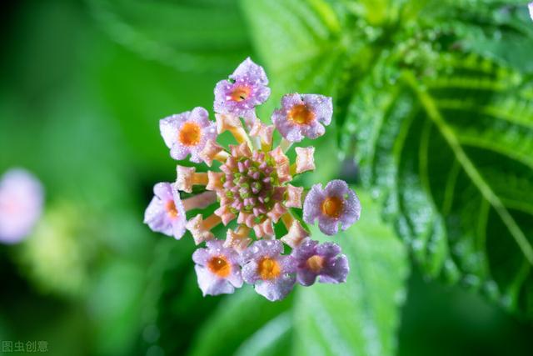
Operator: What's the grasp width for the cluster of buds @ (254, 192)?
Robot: Maybe 2.5 cm.
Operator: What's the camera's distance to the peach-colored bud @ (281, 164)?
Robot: About 12.2 cm.
